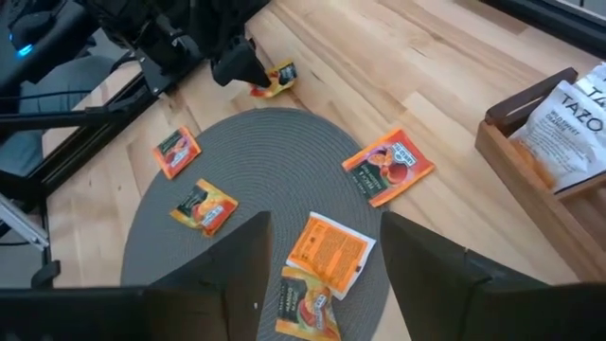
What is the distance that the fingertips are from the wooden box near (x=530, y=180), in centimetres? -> 21.1
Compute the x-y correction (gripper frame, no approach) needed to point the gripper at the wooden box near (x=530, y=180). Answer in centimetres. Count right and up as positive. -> (16.9, -3.3)
